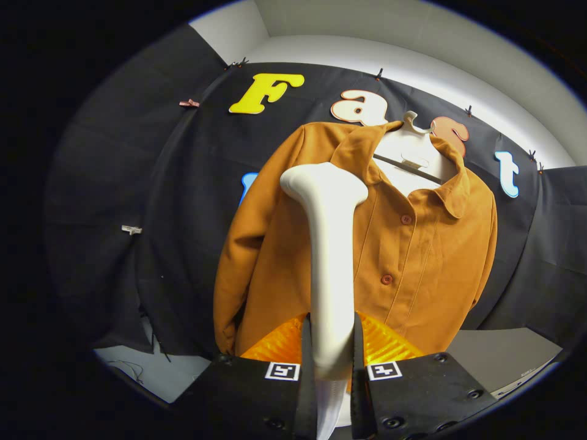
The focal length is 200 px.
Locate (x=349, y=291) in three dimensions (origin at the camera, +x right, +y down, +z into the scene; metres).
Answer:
(0.033, 0.051, 0.113)

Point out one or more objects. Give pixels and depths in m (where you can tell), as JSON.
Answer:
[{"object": "shirt", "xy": [422, 244], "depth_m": 0.231}, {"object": "steamer", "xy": [328, 256], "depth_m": 0.119}, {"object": "white hanger", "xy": [413, 137]}]

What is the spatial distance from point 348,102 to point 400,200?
66.7 cm

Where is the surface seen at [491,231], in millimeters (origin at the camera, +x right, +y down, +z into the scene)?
(323, 17, 210)

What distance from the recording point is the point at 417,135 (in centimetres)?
26.9

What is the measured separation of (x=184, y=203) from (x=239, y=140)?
353 mm

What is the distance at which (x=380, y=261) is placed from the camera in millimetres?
239

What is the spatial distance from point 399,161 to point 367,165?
0.073m

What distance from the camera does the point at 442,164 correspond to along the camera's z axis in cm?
25.5

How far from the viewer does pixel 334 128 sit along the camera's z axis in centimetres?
28.8

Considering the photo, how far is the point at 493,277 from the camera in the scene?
0.508m

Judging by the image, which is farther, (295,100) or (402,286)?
(295,100)

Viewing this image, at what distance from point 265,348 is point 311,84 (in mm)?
963

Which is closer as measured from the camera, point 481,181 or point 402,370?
point 402,370

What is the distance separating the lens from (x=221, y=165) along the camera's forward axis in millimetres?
706

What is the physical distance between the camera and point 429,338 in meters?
0.203

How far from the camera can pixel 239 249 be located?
26.5cm

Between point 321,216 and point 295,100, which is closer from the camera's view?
point 321,216
